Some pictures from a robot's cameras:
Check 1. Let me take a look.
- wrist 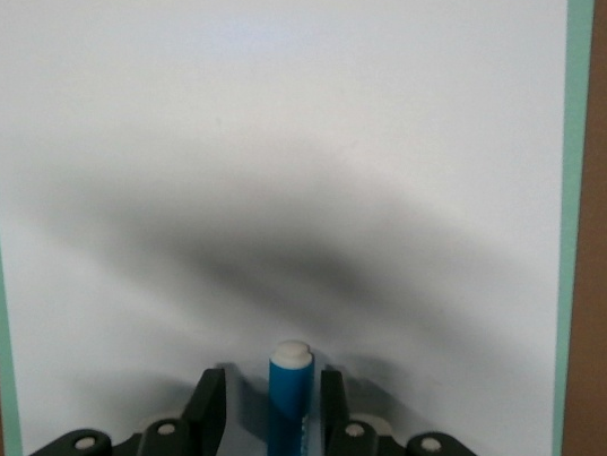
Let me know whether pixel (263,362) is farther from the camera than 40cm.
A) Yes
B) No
B
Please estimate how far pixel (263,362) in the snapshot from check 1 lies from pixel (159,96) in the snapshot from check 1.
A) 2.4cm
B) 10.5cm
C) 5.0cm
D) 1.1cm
B
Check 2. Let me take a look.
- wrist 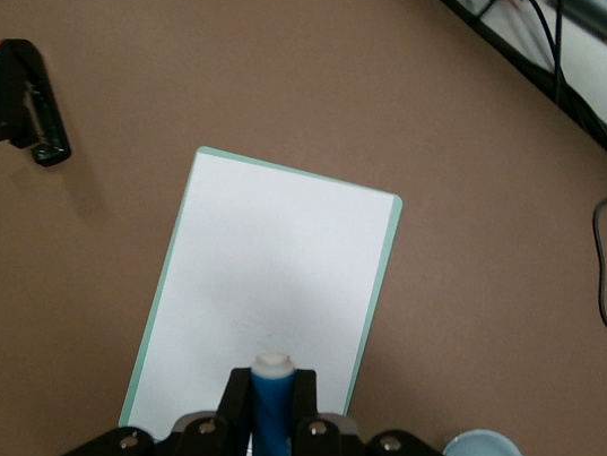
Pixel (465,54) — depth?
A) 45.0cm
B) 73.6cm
A
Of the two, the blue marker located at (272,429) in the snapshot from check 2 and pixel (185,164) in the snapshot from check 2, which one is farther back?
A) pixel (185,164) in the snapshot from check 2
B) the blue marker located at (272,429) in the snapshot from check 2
A
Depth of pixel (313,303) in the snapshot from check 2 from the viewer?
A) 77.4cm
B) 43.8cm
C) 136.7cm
B
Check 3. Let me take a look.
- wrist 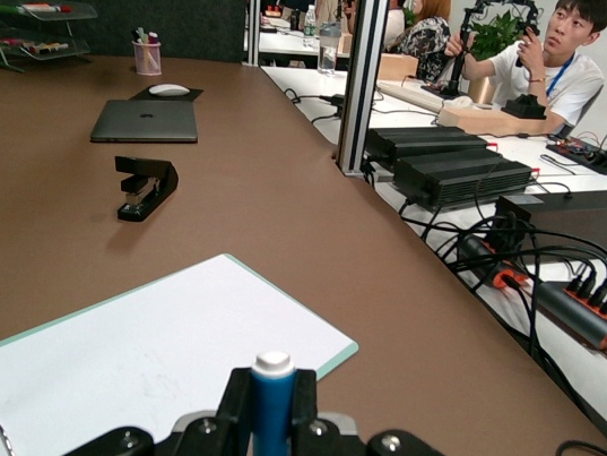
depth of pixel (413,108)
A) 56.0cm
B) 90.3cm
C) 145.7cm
C
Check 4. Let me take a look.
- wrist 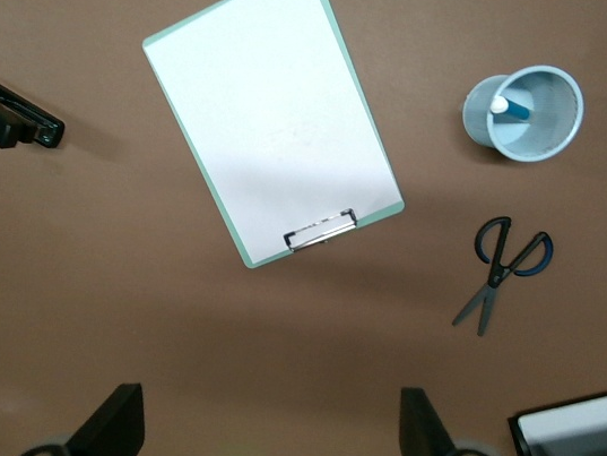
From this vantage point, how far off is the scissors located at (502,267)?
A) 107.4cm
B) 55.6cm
B
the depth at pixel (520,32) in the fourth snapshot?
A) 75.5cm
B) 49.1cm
B
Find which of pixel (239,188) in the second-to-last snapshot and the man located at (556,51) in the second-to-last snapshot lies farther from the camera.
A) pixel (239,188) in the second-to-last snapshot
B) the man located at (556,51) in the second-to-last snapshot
B
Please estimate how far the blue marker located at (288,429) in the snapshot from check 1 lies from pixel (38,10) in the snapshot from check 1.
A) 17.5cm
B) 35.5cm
A
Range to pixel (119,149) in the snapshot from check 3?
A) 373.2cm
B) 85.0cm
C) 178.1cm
B
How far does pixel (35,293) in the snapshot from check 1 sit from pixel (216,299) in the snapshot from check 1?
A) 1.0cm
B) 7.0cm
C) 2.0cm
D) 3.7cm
B
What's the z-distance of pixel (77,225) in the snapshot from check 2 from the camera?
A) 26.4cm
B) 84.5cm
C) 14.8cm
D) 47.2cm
D
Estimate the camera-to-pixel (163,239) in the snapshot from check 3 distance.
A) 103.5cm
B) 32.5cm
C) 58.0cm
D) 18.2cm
C
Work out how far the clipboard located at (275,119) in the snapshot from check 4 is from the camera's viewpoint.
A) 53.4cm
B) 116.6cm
A
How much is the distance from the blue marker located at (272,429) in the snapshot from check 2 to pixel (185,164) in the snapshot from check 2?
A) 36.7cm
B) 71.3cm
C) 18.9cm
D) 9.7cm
A
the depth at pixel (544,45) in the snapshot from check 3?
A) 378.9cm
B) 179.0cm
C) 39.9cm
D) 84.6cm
B
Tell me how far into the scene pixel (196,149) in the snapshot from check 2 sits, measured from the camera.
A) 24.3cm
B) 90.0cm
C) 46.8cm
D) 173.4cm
C
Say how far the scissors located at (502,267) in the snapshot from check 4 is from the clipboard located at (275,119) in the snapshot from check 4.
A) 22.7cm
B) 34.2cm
B
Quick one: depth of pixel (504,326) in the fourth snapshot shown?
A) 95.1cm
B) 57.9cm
B
